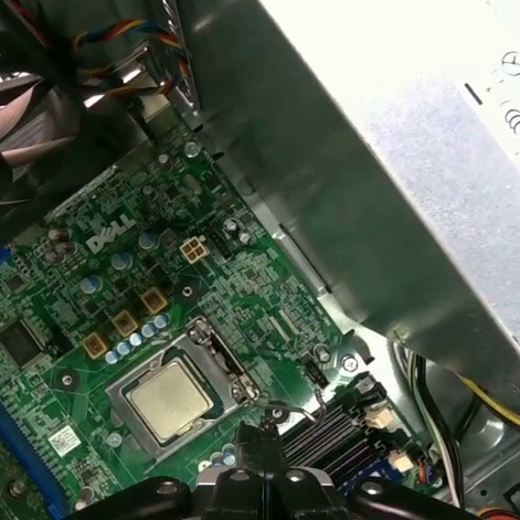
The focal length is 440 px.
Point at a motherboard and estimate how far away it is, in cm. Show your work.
Position in the image: (142, 322)
Opposite edges: (6, 446), (276, 244)
Apparent size = sqrt((276 - 6)^2 + (446 - 244)^2) = 337 px
Actual size: about 16.3 cm
Depth = focal length * actual size / apparent size = 440 * 16.3 / 337 = 21.3 cm
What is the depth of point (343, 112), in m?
0.077
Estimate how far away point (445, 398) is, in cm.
22.7
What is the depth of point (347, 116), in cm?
7.7
